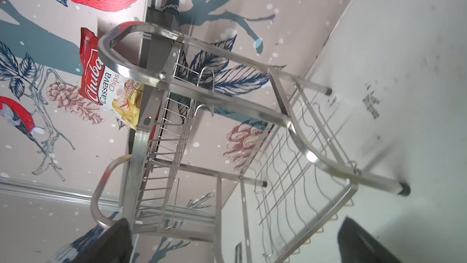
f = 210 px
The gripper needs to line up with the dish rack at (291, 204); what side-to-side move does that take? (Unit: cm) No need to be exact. 13 right
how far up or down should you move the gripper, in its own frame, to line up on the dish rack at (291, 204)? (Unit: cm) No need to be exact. 31 down
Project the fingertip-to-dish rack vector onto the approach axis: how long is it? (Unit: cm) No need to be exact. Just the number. 27
